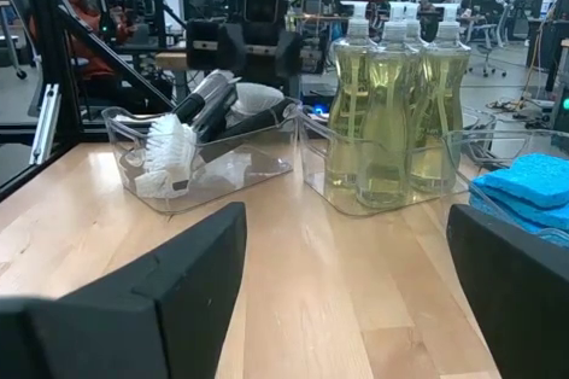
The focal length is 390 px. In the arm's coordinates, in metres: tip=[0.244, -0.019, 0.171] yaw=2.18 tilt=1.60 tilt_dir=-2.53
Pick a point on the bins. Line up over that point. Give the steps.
Bins: pixel (345, 200)
Spot straight below the gripper: below the image
Error right in the image ≈ 0.040 m
Error up in the image ≈ 0.368 m
Image right, in the arm's axes = (cos(yaw), sin(yaw)) = (cos(2.18), sin(2.18)) = (-0.572, 0.820)
Image up, in the arm's axes = (-sin(yaw), cos(yaw)) = (-0.820, -0.572)
Move = error right * image right + error up * image up = 0.040 * (-0.572, 0.820) + 0.368 * (-0.820, -0.572) = (-0.325, -0.178) m
Goal = tip + move = (0.244, -0.019) + (-0.325, -0.178) = (-0.081, -0.197) m
Length of the move = sqrt((-0.325)^2 + (-0.178)^2) = 0.371 m
Lined up already (within 0.02 m)? 0.371 >= 0.02, so no
